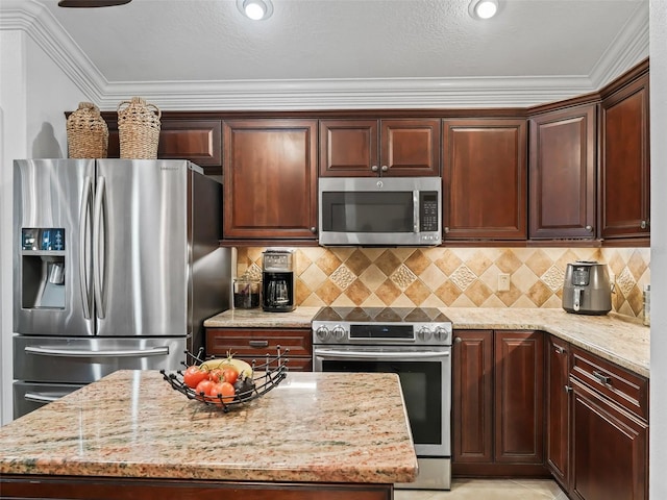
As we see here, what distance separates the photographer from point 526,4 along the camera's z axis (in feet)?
8.16

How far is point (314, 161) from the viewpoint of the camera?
311cm

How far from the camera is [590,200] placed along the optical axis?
9.19ft

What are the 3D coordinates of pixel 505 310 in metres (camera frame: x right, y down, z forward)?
(1.22, 0.43, 3.23)

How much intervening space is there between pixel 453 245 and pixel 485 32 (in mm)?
1317

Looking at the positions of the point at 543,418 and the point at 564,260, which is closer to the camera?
the point at 543,418

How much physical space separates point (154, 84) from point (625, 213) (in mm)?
3186

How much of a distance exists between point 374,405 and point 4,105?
2.68m

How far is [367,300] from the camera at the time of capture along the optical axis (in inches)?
136

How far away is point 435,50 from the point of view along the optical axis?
115 inches

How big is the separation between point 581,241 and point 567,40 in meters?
1.23

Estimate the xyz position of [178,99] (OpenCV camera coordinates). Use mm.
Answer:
(-1148, -1118, 3393)

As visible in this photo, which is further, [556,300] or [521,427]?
[556,300]

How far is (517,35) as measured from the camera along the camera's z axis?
2756mm

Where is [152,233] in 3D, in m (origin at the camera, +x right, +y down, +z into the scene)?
(-1.03, -0.09, 2.59)

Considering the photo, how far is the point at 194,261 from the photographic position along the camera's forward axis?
272cm

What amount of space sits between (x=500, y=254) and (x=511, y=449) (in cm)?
132

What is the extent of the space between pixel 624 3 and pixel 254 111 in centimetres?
223

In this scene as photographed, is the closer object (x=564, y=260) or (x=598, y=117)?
(x=598, y=117)

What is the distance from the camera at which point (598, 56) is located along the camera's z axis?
2.95 m

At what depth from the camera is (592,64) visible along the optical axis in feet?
10.0
